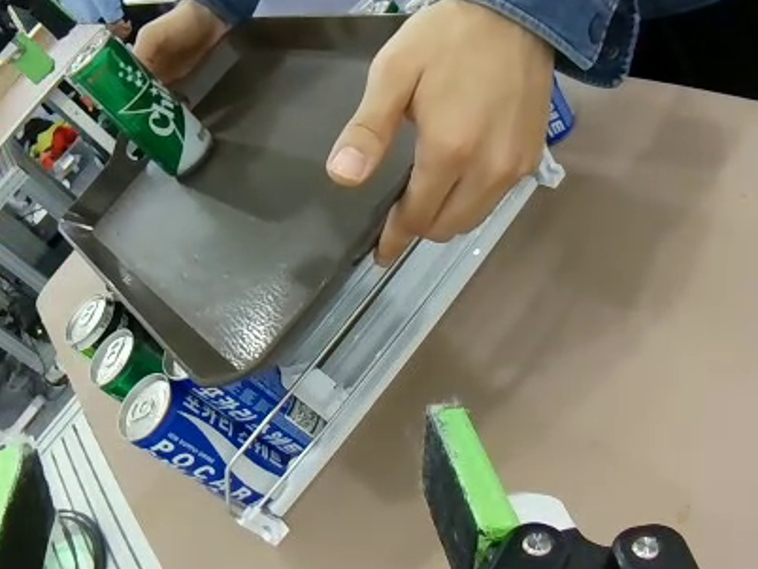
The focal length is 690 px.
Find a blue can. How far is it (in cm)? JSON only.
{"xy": [155, 422], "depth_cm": 43.7}
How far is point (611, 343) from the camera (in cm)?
41.8
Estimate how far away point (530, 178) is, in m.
0.546
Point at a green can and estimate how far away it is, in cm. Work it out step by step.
Location: (146, 112)
Edge pixels: (119, 127), (161, 83)
Apparent size = sqrt((161 - 119)**2 + (127 - 83)**2) = 61 px
True size ~ 5.0 cm
Depth = focal length * true size / apparent size = 690 * 5.0 / 61 = 56.6 cm
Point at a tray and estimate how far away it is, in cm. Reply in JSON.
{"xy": [227, 257], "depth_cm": 48.1}
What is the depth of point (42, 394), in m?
2.812
